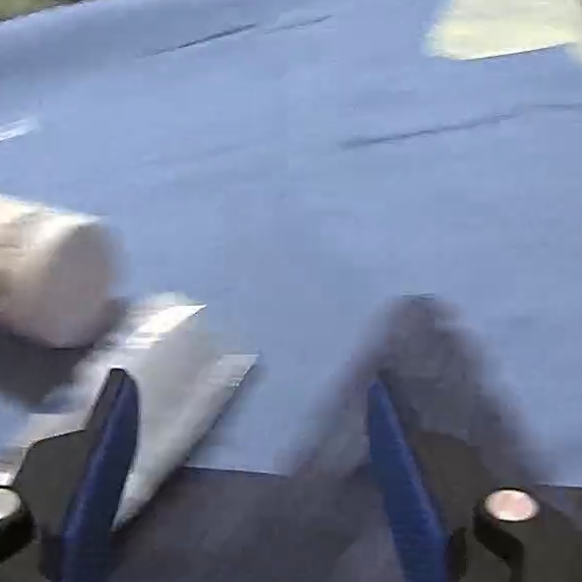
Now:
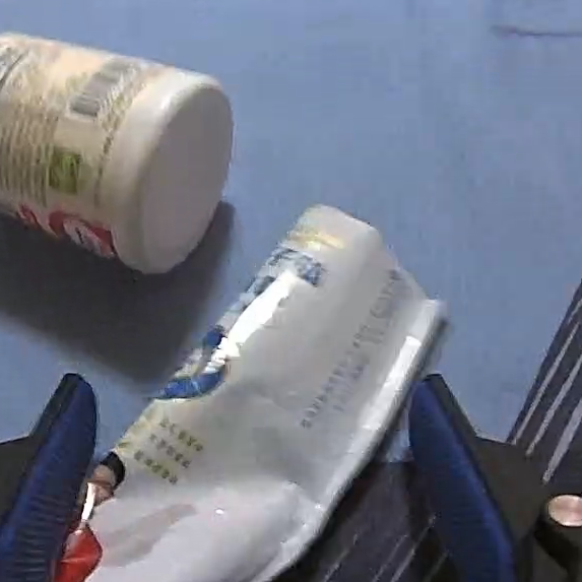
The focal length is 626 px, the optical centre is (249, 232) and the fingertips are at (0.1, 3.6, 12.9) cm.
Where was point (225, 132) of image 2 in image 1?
[108, 252]
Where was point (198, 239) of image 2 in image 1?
[97, 323]
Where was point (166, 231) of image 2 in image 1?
[67, 320]
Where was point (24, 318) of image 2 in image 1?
out of view
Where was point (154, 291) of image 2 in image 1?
[75, 360]
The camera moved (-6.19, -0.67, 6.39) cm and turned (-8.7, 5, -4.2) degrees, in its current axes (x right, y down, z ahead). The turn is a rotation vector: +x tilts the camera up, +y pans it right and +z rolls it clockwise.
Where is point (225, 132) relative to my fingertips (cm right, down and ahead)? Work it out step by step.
Match in image 1: (108, 252)
Lens distortion: small
Without the rotation = (108, 252) rotated by (8.7, -5, 4.2) degrees = (50, 143)
Shift in x = 50 − 225 = -175 px
Pixels from centre = 50 − 249 = -199 px
Depth = (focal length × move right − pixels from centre × move ahead) / shift = (626 × (-6.19) − (-199) × 6.39) / (-175) = (-3874.94 − (-1271.61)) / (-175) = -2603.33 / (-175) = 14.9 cm
Right of the camera = (x − centre x) × depth / focal length = (225 − 249) × 14.9 / 626 = -0.6 cm
Down from the camera = (y − centre y) × depth / focal length = (132 − 232) × 14.9 / 626 = -2.4 cm
Offset = (right, down, depth) − fingertips = (-0.6, -2.4, 14.9) − (0.1, 3.6, 12.9) = (-0.7, -6.0, 2.0) cm
Is that point where the fingertips would close? no
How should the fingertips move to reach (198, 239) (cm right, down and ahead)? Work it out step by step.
Match in image 1: (97, 323)
Lens distortion: small
Without the rotation = (97, 323) rotated by (8.7, -5, 4.2) degrees = (36, 215)
Shift in x = 36 − 198 = -162 px
Pixels from centre = 36 − 249 = -213 px
Depth = (focal length × move right − pixels from centre × move ahead) / shift = (626 × (-6.19) − (-213) × 6.39) / (-162) = (-3874.94 − (-1361.07)) / (-162) = -2513.87 / (-162) = 15.5 cm
Right of the camera = (x − centre x) × depth / focal length = (198 − 249) × 15.5 / 626 = -1.3 cm
Down from the camera = (y − centre y) × depth / focal length = (239 − 232) × 15.5 / 626 = 0.2 cm
Offset = (right, down, depth) − fingertips = (-1.3, 0.2, 15.5) − (0.1, 3.6, 12.9) = (-1.4, -3.4, 2.6) cm
Is that point where the fingertips would close? no
